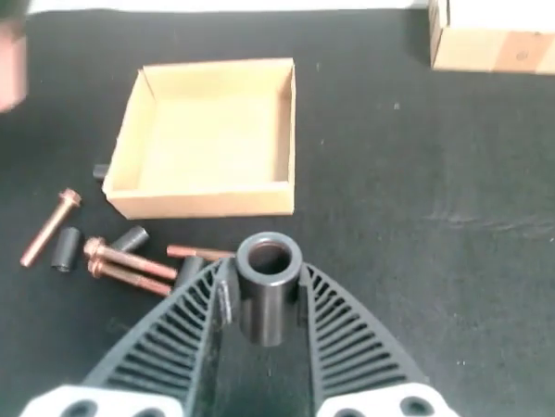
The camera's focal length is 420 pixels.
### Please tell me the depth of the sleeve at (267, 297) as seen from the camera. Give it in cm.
12.3cm

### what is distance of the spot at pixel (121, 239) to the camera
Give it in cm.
35.2cm

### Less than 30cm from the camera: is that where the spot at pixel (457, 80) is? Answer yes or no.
no

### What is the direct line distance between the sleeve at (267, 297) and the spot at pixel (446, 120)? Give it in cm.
34.3cm

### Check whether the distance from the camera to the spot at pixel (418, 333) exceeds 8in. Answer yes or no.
yes

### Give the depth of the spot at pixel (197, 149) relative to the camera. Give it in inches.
16.2in

